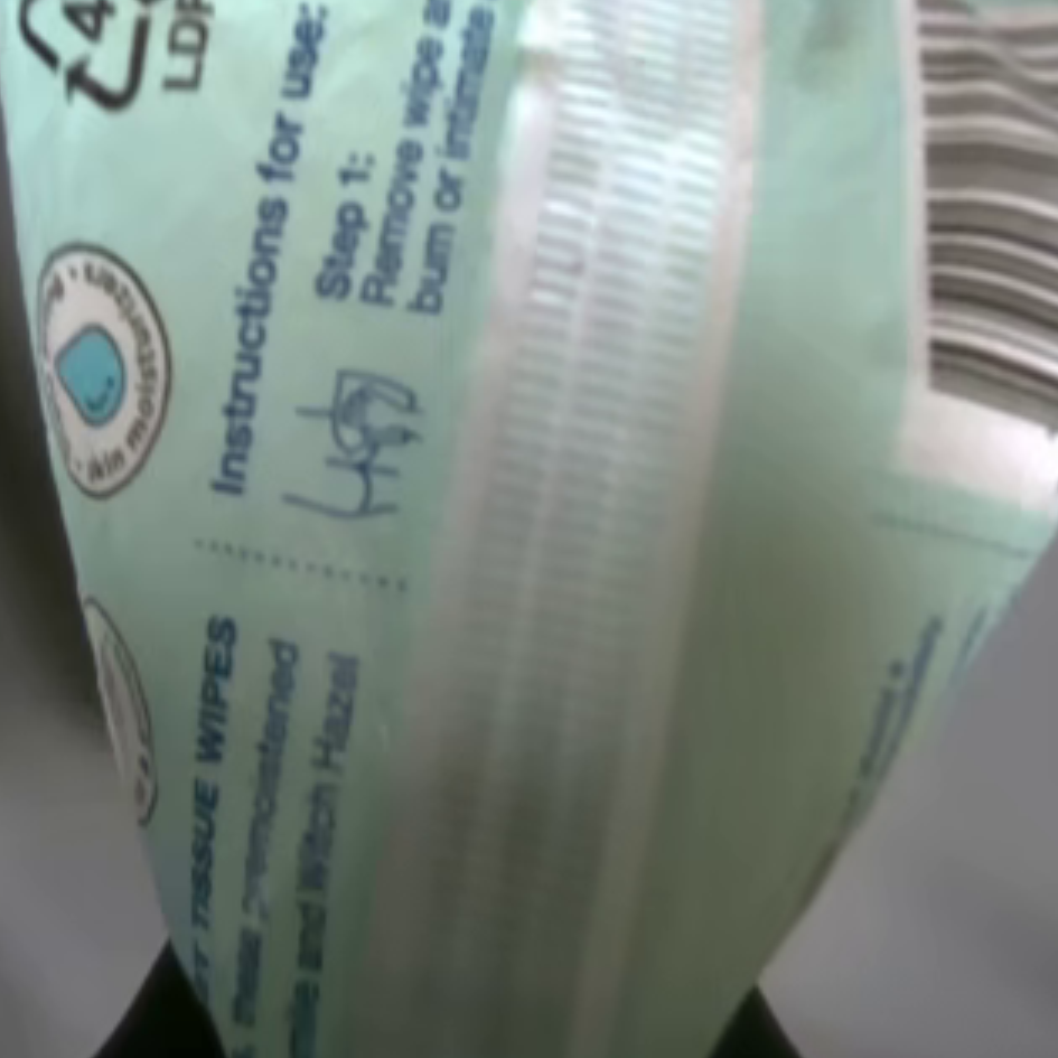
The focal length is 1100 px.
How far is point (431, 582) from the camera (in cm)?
7.1
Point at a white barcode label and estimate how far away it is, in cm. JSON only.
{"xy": [1039, 82], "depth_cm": 8.2}
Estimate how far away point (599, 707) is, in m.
0.073
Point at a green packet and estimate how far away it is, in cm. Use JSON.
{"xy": [636, 240], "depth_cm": 7.6}
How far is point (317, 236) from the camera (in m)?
0.074
